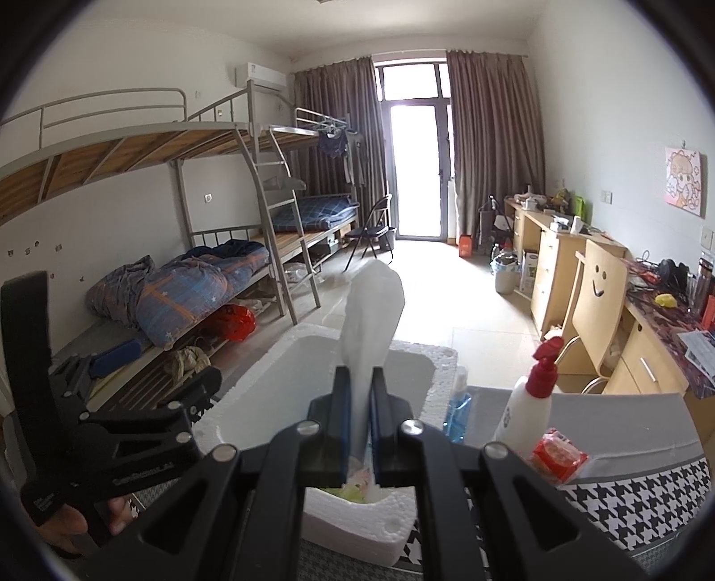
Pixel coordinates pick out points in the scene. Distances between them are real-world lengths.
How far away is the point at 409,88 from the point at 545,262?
2.94 metres

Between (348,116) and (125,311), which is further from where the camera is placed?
(348,116)

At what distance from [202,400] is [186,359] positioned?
1.59m

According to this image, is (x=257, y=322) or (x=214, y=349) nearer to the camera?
(x=214, y=349)

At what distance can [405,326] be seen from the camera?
1930 millimetres

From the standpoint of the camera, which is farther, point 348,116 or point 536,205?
point 348,116

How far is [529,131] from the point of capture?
7.765 feet

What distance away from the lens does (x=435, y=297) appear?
2.27 metres

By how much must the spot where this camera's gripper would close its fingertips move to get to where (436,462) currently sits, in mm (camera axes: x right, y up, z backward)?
(18, -3, 71)

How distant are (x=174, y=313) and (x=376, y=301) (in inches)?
48.04

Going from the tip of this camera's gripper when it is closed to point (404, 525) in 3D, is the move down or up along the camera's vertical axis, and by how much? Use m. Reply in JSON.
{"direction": "down", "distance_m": 0.080}

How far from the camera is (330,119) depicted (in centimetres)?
247.1

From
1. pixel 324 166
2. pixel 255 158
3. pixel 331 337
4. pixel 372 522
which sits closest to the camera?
pixel 372 522

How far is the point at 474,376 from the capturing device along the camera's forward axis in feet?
4.69

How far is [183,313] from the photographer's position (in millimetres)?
1052

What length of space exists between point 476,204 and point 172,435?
3.57 meters

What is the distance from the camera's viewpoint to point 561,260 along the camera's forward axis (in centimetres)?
127.5

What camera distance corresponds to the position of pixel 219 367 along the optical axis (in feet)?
5.21

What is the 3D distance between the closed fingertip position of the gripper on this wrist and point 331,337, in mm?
142

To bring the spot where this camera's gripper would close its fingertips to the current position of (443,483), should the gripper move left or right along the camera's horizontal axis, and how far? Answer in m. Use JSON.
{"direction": "right", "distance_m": 0.018}

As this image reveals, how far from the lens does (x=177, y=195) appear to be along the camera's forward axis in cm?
192.4

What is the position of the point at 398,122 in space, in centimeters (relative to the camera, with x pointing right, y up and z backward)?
(53.4, 243.3, -304.2)

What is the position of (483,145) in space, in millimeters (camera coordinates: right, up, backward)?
(1532, 1958, -2691)

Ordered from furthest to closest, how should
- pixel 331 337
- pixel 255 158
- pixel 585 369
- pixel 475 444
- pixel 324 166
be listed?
pixel 324 166 > pixel 255 158 > pixel 585 369 > pixel 475 444 > pixel 331 337

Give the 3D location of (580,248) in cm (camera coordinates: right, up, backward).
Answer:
(130.2, 32.8, -118.7)

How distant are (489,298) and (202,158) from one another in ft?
9.82

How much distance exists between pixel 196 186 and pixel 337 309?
181.2 cm
